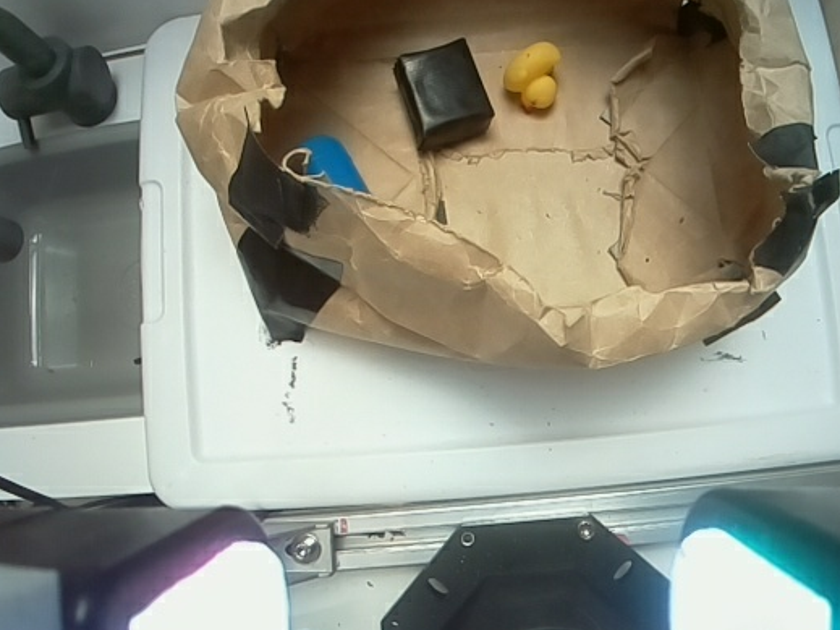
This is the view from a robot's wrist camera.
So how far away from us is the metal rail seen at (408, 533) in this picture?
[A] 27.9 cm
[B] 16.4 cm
A
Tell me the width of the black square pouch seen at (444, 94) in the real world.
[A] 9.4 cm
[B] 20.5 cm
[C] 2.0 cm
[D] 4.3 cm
D
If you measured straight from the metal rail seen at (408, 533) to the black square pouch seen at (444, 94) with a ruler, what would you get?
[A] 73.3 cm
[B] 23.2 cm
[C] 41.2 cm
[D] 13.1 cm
B
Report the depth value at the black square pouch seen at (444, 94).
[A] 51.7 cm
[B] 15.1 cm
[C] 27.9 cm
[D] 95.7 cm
C
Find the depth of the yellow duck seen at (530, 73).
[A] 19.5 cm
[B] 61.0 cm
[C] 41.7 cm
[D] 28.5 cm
D
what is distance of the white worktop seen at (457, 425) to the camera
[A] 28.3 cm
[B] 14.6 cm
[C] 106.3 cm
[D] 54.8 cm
A
